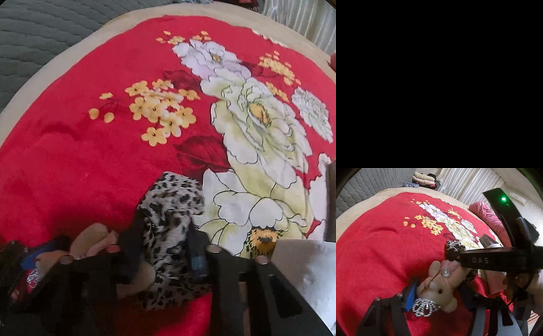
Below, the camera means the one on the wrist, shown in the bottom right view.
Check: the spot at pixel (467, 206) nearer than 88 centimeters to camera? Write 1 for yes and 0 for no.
0
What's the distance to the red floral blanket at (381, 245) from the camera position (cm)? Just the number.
11.3
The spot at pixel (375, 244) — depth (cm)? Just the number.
10.7
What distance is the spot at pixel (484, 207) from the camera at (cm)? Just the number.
84.3
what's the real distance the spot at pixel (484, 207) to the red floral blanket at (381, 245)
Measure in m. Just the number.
1.297
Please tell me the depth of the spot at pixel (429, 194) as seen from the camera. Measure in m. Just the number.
0.581
